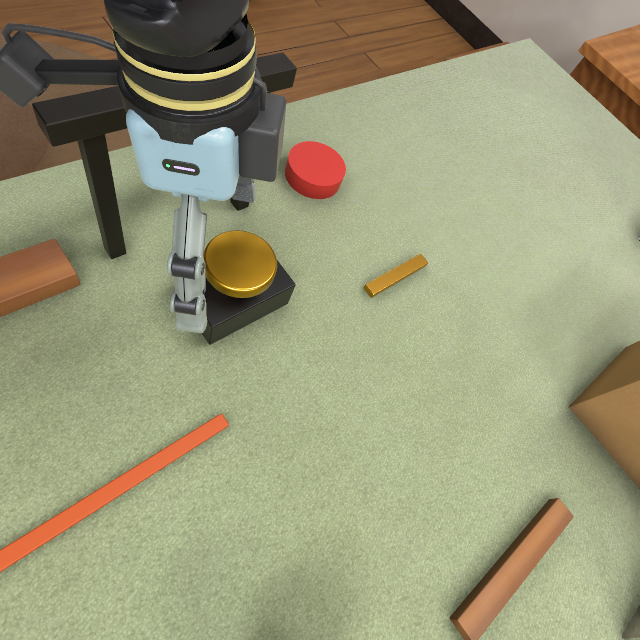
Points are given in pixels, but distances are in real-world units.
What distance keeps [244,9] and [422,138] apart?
783 millimetres

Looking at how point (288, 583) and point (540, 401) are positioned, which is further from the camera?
point (540, 401)

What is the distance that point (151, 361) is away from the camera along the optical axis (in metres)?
0.563

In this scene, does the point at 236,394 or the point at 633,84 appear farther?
the point at 633,84

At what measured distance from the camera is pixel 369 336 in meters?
0.665

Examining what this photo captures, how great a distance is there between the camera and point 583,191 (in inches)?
38.52

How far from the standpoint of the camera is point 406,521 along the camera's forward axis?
55.8 cm

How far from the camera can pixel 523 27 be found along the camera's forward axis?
2.577 m

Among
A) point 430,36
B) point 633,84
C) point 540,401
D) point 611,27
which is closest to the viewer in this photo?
point 540,401

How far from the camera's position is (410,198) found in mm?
823

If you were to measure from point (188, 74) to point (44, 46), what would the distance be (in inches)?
89.28

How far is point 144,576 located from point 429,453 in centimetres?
36.8

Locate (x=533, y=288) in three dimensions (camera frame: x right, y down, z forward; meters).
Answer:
(0.381, -0.056, 0.802)

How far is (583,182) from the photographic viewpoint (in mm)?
994

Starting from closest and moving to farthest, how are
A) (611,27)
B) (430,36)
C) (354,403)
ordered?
1. (354,403)
2. (611,27)
3. (430,36)

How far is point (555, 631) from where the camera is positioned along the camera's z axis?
54.6cm

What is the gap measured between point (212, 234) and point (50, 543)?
430 mm

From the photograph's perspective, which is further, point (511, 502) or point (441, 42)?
point (441, 42)

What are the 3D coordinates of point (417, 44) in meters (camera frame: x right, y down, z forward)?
(0.583, -1.647, 2.691)

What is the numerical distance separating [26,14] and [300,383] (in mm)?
2311

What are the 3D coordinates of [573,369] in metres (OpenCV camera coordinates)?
(0.418, 0.082, 0.742)

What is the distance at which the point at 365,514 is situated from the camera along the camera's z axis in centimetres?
54.9

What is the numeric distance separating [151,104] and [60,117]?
0.860ft
